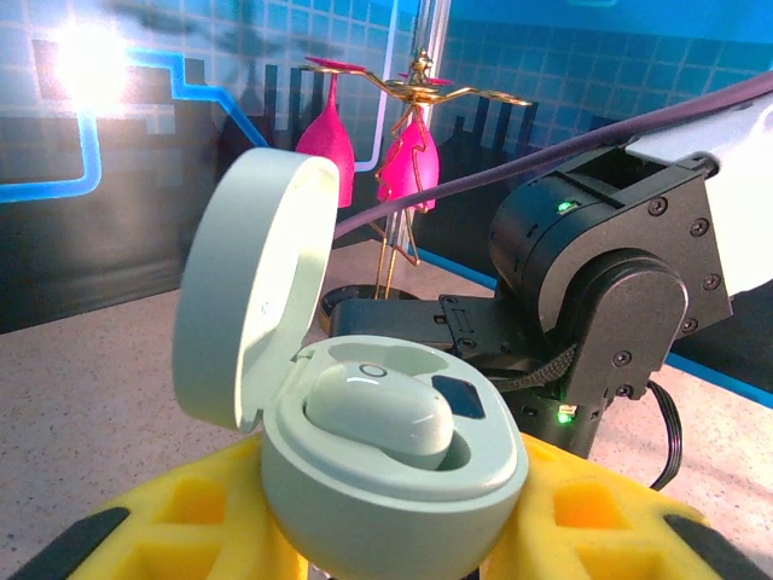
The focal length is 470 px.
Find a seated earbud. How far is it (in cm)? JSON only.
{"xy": [366, 404], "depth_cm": 6.2}
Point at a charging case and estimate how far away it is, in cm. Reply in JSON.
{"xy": [364, 514], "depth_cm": 5.3}
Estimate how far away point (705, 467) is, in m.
0.465
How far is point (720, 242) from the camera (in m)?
0.156
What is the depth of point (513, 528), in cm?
6.0
